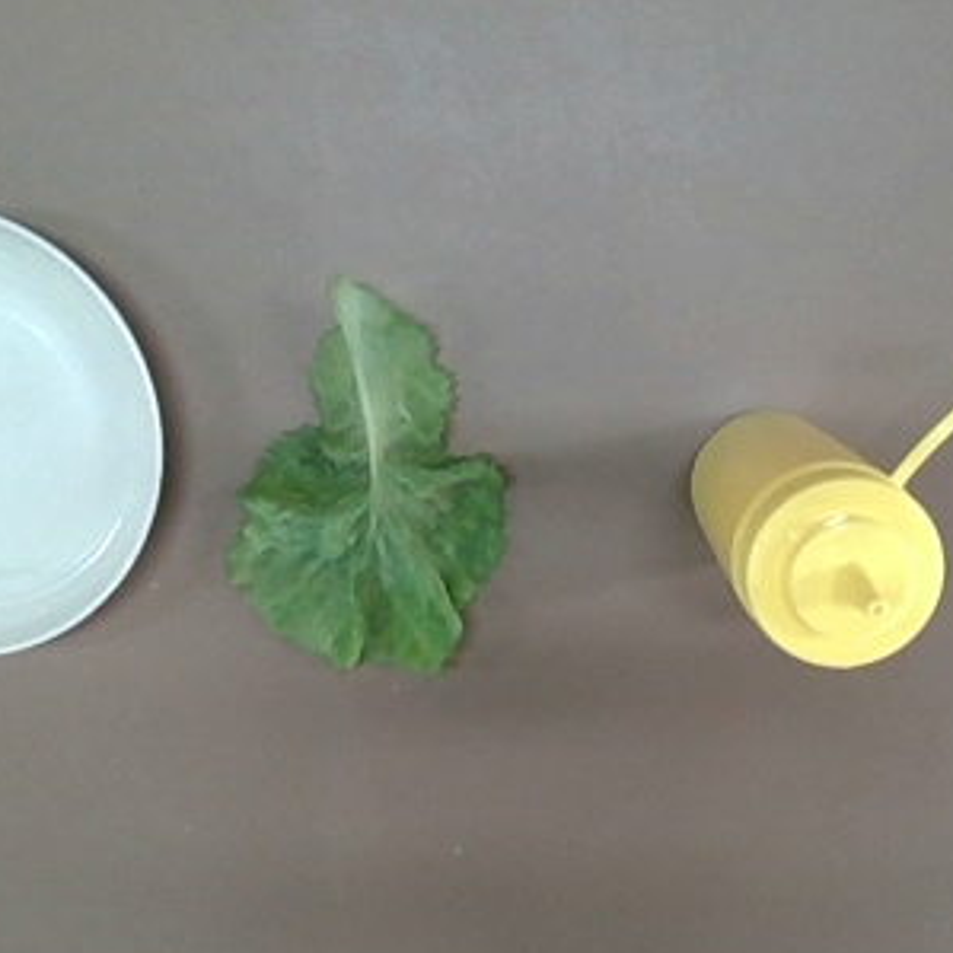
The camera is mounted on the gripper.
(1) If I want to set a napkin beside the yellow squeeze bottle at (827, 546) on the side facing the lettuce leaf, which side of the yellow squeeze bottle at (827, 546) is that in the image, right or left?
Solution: Left.
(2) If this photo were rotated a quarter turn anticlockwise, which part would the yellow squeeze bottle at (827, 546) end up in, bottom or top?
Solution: Top.
